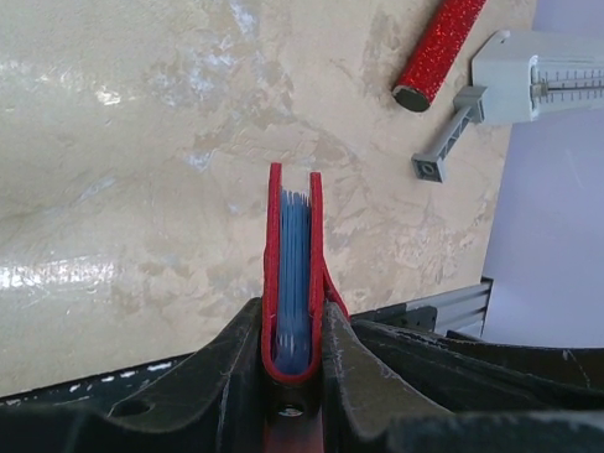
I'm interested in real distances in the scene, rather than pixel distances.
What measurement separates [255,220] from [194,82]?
0.373 feet

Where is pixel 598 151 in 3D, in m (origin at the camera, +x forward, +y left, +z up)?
(0.664, -0.421, 0.106)

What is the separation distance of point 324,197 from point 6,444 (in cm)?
40.4

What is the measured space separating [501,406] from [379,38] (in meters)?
0.380

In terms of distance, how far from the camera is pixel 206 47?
313 mm

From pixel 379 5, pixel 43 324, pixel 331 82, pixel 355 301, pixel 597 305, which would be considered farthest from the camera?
pixel 597 305

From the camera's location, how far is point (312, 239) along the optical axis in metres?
0.138

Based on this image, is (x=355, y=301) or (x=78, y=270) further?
(x=355, y=301)

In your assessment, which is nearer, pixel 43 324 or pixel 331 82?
pixel 43 324

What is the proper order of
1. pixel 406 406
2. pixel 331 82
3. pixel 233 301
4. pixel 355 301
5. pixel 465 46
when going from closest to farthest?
pixel 406 406 < pixel 233 301 < pixel 331 82 < pixel 355 301 < pixel 465 46

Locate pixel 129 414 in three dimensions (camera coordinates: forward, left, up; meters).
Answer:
(0.069, 0.024, -0.027)

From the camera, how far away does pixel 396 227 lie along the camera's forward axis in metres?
0.532

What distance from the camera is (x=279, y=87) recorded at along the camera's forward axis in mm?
366

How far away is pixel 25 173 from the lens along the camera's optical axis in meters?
0.252

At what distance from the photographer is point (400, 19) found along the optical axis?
0.459 m

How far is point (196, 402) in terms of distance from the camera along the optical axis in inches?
2.95

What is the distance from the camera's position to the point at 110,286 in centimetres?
29.9

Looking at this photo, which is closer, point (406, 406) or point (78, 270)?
point (406, 406)

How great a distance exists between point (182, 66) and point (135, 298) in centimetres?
15.1

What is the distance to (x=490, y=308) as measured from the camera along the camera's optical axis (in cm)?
77.5

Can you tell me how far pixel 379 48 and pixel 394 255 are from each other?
0.728ft

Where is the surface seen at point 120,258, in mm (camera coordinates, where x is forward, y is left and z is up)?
(300, 111, -19)

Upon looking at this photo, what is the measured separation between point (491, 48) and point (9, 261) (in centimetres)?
55.6
